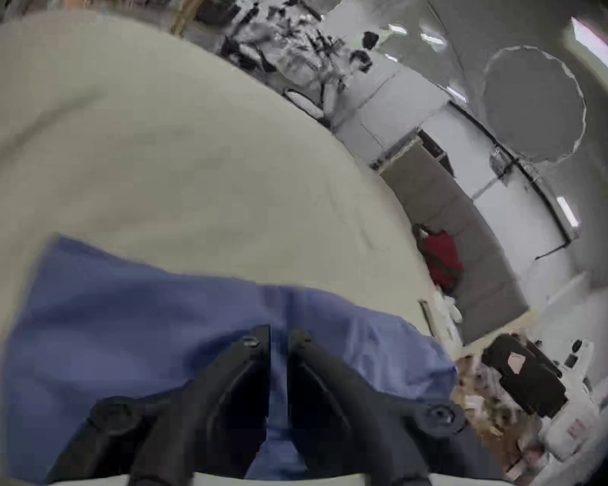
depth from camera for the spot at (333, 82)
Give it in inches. 79.7in
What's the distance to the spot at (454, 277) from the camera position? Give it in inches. 30.8in
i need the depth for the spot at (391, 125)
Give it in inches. 100.2in
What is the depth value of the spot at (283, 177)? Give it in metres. 0.330m
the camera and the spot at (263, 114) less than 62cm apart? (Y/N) Y
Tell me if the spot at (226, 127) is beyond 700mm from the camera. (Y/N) N
